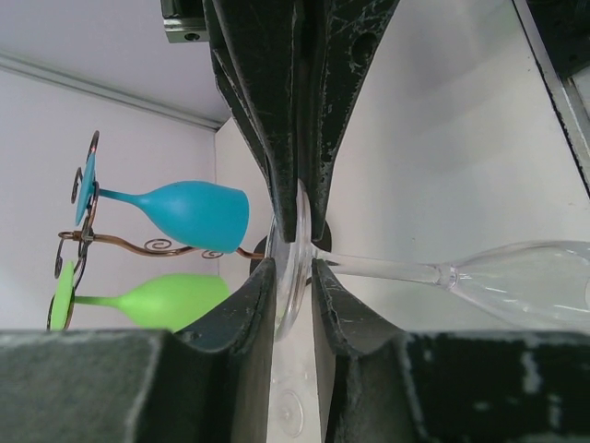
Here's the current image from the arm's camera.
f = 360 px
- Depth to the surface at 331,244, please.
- Around 21.8 in.
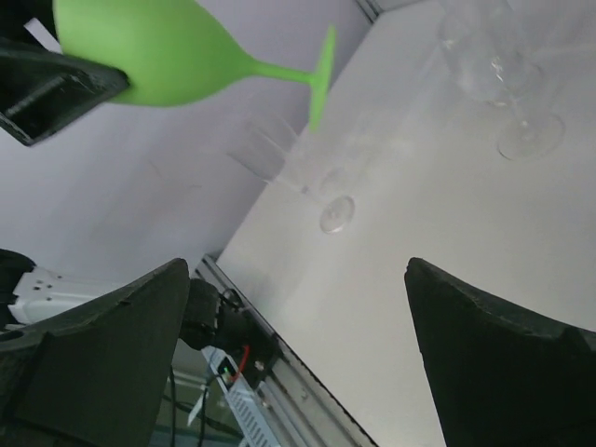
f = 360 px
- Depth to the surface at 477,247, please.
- Around 15.9 in.
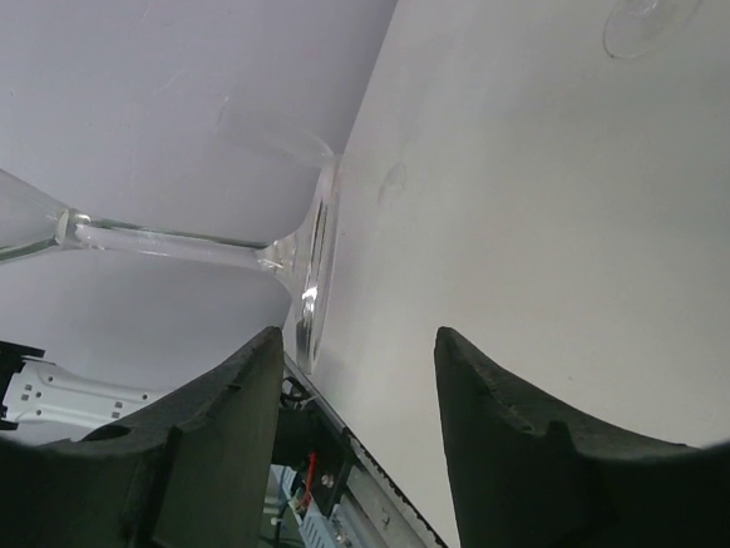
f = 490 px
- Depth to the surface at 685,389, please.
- Around 9.1 in.
